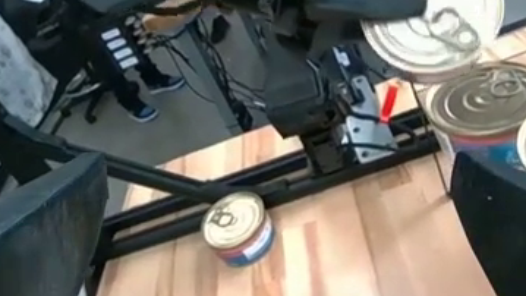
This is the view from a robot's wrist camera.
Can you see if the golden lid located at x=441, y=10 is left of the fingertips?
No
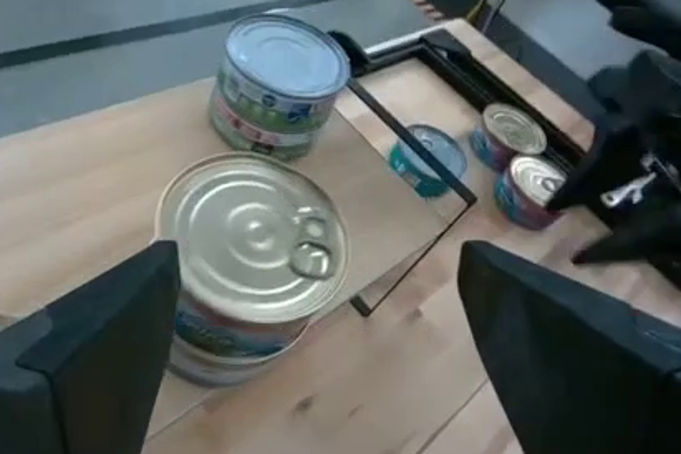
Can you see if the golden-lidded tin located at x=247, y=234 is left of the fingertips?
Yes
